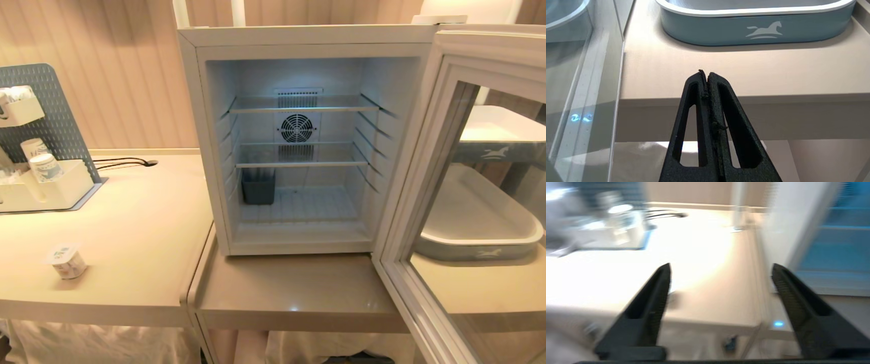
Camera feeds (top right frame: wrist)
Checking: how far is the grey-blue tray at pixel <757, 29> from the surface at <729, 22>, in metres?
Looks like 0.05 metres.

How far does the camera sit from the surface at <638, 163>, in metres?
I'd estimate 0.65 metres.

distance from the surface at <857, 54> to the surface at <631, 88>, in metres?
My estimate is 0.34 metres.

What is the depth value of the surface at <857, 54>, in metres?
0.45 metres.

